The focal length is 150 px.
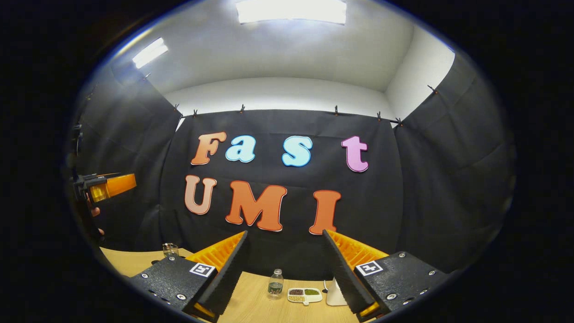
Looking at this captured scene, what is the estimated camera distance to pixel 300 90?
210.2 cm

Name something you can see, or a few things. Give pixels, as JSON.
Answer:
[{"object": "wooden table", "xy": [256, 307]}]

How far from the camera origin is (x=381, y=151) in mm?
836

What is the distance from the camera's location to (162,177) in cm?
78.8

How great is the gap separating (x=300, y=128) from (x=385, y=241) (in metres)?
0.991

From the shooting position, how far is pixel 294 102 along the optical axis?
2.005 metres

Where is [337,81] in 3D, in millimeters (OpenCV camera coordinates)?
(883, -1607, 2194)

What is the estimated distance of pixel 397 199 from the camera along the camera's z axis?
27.15 inches

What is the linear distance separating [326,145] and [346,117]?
33.2 centimetres

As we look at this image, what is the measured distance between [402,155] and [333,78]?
6.868 ft

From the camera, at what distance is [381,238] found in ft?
2.064

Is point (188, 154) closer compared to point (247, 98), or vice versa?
point (188, 154)

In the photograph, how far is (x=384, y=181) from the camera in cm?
75.4

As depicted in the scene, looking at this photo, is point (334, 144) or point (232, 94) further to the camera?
point (232, 94)

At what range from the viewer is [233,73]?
2141mm

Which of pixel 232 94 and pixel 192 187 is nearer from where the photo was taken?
pixel 192 187

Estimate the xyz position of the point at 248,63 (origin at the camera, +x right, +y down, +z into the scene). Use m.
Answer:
(-0.635, -1.872, 1.930)

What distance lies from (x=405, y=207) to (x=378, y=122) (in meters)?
0.709
